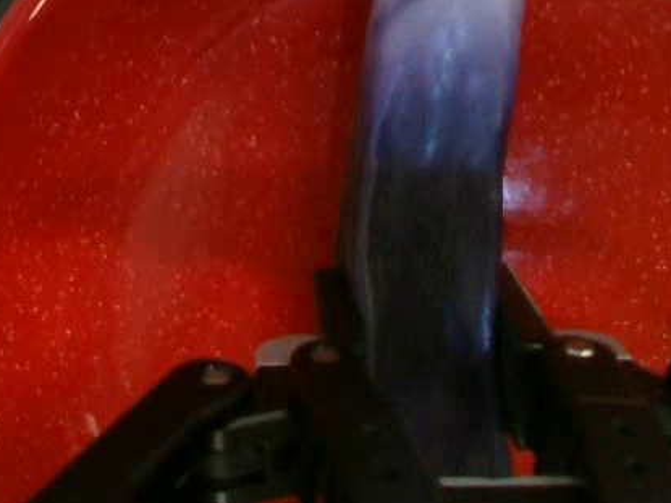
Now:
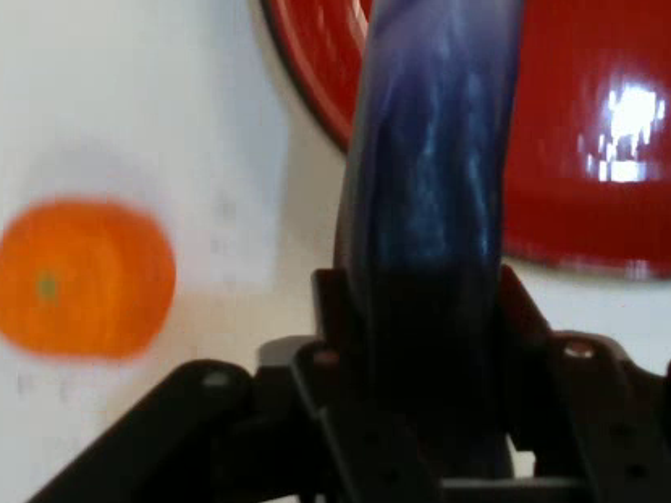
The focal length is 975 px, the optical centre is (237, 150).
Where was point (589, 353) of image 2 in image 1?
on the gripper
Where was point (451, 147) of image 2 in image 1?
moved
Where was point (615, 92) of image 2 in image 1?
out of view
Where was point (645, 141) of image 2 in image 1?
out of view
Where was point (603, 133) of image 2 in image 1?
out of view
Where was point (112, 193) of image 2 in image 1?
out of view
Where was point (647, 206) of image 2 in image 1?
out of view
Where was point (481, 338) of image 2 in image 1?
moved
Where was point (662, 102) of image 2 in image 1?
out of view
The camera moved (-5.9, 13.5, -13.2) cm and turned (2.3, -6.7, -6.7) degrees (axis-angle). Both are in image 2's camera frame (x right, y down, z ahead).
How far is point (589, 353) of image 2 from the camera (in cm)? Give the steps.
Same point in image 1: it moves with the camera, so can't triangulate
Depth ≈ 13.2 cm
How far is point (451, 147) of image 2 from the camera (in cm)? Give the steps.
Same point in image 1: it moved, so can't triangulate
Depth ≈ 15.4 cm
